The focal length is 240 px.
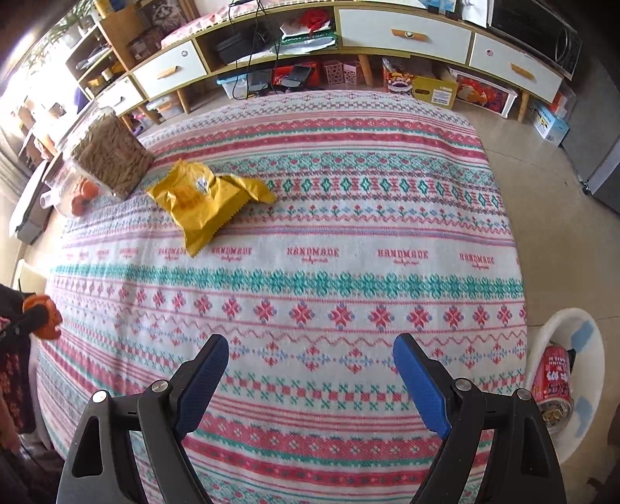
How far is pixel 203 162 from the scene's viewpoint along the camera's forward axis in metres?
0.238

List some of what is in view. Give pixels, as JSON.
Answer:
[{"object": "white bin", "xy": [581, 330]}]

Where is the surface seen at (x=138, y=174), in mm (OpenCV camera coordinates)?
(-243, -138, 249)

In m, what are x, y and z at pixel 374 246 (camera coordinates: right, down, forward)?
(0.048, -0.020, 0.177)

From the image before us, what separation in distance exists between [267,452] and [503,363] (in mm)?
194

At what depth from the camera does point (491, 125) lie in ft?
2.038

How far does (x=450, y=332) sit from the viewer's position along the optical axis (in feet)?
0.482

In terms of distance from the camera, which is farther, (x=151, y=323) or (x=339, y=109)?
(x=339, y=109)

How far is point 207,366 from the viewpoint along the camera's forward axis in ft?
0.279

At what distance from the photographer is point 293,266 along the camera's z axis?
18.1 centimetres

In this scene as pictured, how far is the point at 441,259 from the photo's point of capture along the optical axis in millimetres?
165

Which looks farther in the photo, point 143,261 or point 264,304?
point 143,261

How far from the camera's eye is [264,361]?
6.30 inches

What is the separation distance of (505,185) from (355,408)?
2.578 feet

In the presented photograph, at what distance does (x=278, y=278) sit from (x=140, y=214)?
7.75 inches

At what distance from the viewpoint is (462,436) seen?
0.046 m

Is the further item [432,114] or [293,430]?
[432,114]

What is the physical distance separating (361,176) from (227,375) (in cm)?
20.1
